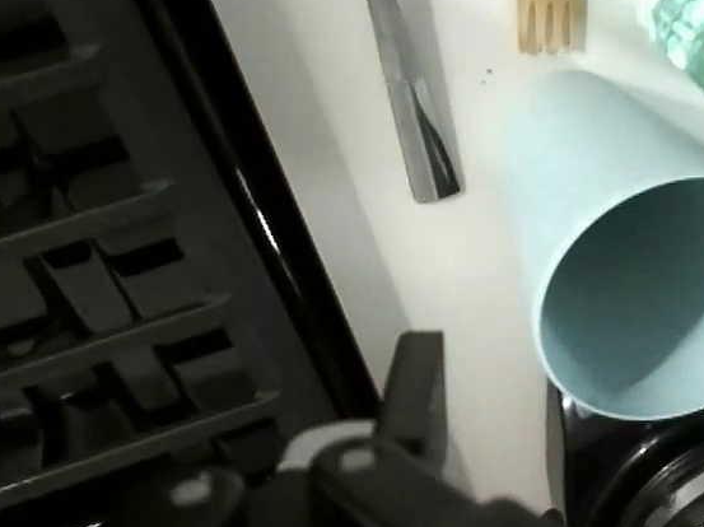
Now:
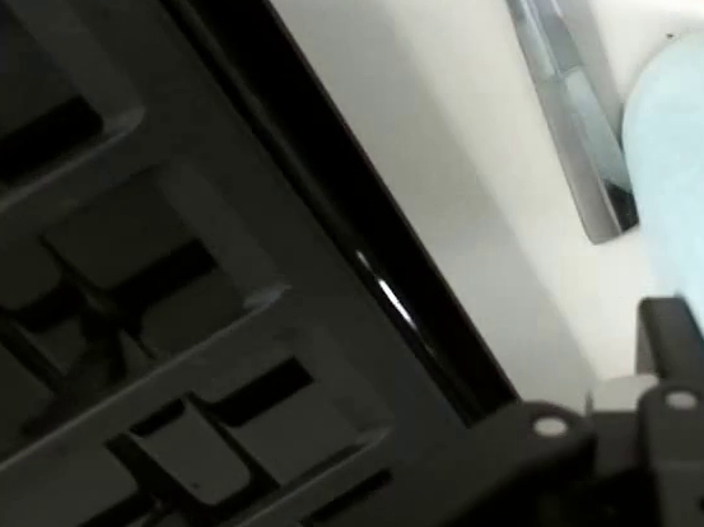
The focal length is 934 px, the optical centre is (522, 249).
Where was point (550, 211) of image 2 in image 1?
[382, 174]
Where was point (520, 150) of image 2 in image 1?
[367, 126]
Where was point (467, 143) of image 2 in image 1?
[329, 112]
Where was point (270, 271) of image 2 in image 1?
[164, 169]
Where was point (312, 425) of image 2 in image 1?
[178, 286]
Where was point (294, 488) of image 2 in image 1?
[152, 321]
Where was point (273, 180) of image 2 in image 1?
[178, 110]
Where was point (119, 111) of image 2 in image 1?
[83, 43]
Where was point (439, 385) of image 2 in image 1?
[271, 275]
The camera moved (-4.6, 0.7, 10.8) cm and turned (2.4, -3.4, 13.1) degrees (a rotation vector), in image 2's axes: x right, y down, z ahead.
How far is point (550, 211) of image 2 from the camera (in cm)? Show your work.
Same point in image 1: (382, 174)
Lens distortion: small
With the camera's turn undone = (382, 174) rotated by (-2.4, 3.4, -13.1) degrees = (429, 240)
Parallax in x = 429 - 550 = -121 px
Pixels from centre = 429 - 522 = -93 px
Depth = (focal length · move right - pixels from centre · move ahead) / parallax = (934 · (-4.6) - (-93) · 10.8) / (-121) = (-4296.4 - (-1004.4)) / (-121) = -3292 / (-121) = 27.2 cm
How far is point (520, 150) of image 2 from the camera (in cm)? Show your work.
Same point in image 1: (367, 126)
Lens distortion: small
With the camera's turn undone = (367, 126) rotated by (-2.4, 3.4, -13.1) degrees = (404, 198)
Parallax in x = 404 - 520 = -116 px
Pixels from centre = 404 - 522 = -118 px
Depth = (focal length · move right - pixels from centre · move ahead) / parallax = (934 · (-4.6) - (-118) · 10.8) / (-116) = (-4296.4 - (-1274.4)) / (-116) = -3022 / (-116) = 26.1 cm
